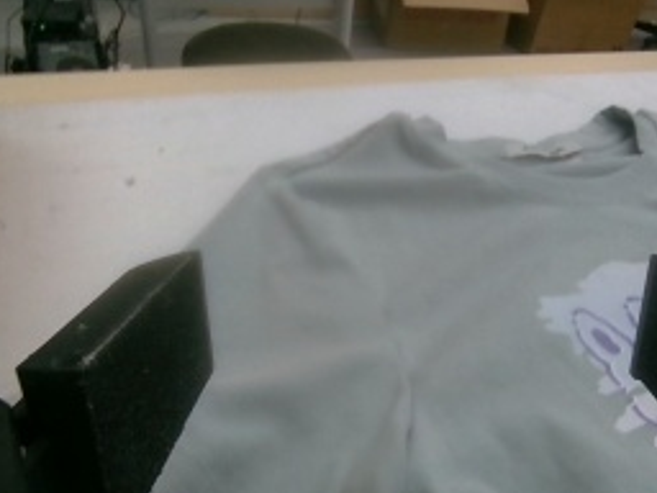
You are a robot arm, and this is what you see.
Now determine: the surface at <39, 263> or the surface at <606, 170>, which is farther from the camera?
surface at <606, 170>
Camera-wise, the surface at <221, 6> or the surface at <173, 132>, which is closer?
surface at <173, 132>
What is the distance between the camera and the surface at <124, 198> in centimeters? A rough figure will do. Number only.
27
